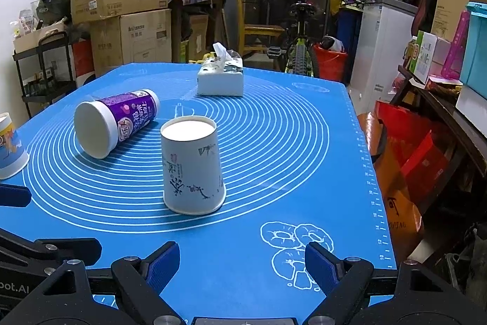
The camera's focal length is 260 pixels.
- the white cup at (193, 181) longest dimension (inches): 3.7
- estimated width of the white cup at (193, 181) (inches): 2.0
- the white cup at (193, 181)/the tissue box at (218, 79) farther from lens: tissue box
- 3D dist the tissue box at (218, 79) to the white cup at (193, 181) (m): 0.307
